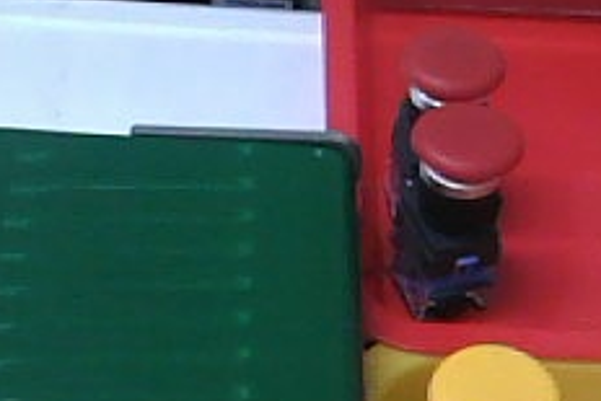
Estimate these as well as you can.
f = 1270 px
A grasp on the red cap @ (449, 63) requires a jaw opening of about 3.6 cm.
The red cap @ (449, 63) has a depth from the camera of 45.2 cm.
